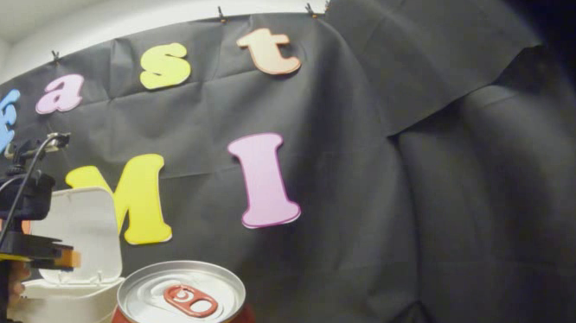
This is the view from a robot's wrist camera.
How far would I have to move to get from the spot at (373, 296) to the spot at (337, 212) in a straight line? In cm, please. Use a full sentence. -> The estimated distance from the spot at (337, 212) to the spot at (373, 296) is 29 cm.
Which has more distance from the camera: the spot at (266, 41) or the spot at (410, 261)? Use a full sentence. -> Between the spot at (410, 261) and the spot at (266, 41), the more distant from the lens is the spot at (266, 41).
How far would I have to move to get from the spot at (410, 261) to the spot at (324, 263) in a straight line? In cm, please. Use a full sentence. -> The spot at (410, 261) and the spot at (324, 263) are 27 cm apart.
Depth reading at the spot at (373, 296)? In cm, please. Use a full sentence. -> The spot at (373, 296) appears at a camera distance of 68 cm.
Determine whether the spot at (337, 212) is positioned at a distance of less than 100 cm from the camera. Yes or no? -> Yes
the spot at (422, 281) further than 50 cm from cam
Yes or no? -> Yes
What's the z-distance of the spot at (324, 263) from the camera? In cm, please. Use a full sentence. -> Along the camera's viewing axis, the spot at (324, 263) is 71 cm out.
Let me know the depth of the spot at (406, 136). In cm, please. Use a full sentence. -> In this image, the depth of the spot at (406, 136) is roughly 74 cm.
